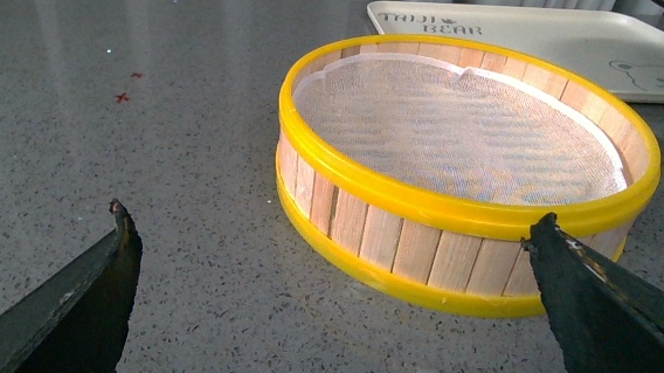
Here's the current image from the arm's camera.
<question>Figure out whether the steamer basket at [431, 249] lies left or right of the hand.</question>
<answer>Right, as far as I can tell.</answer>
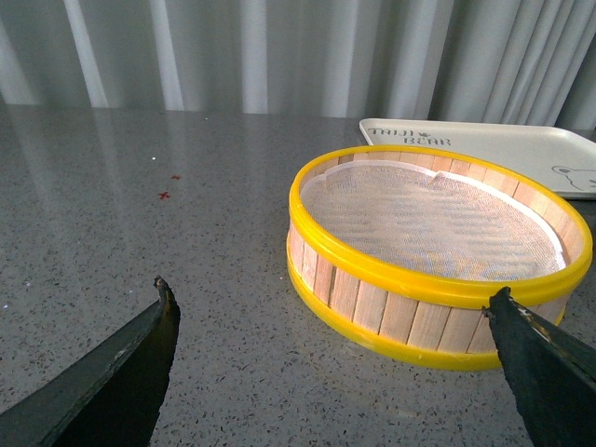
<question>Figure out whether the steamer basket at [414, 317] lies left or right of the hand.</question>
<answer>Right, as far as I can tell.</answer>
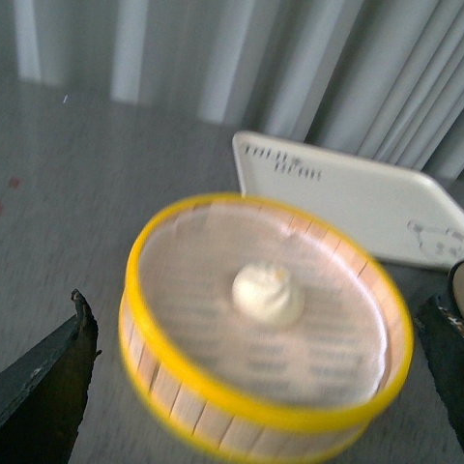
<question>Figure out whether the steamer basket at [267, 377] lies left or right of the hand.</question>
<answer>Right, as far as I can tell.</answer>
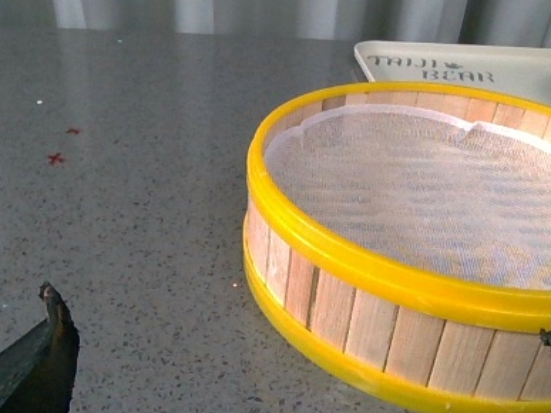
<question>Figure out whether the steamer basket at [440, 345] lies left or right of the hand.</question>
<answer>Right, as far as I can tell.</answer>
